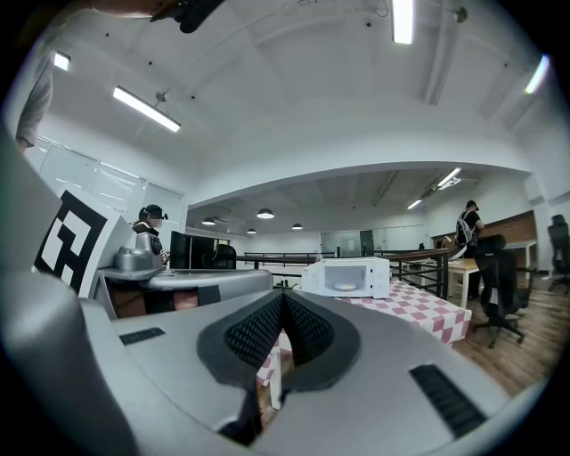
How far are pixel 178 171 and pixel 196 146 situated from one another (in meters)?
0.851

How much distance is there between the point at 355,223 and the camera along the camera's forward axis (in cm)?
541.0

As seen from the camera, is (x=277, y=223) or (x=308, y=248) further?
(x=277, y=223)

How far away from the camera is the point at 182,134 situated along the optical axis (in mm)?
2387

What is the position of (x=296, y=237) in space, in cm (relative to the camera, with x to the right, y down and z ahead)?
(49.3, 59.8, 643.2)

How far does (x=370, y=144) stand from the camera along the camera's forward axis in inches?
60.04

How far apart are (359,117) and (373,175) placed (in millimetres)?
2559

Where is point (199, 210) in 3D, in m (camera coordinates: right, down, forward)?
(-3.389, -0.566, 4.758)

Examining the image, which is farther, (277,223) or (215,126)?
(277,223)

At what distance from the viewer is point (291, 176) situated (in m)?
1.918

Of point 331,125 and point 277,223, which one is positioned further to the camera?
point 277,223

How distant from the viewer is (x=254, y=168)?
226.2cm

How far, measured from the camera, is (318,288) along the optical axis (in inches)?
29.57

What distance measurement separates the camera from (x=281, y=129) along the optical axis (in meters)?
2.182

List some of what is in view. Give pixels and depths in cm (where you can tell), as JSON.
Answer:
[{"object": "person", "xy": [468, 226]}, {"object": "microwave", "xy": [346, 276], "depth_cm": 97.5}]

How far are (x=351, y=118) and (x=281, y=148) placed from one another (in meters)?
1.262

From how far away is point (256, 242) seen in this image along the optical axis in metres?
6.990

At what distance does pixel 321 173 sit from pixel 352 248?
4702 millimetres
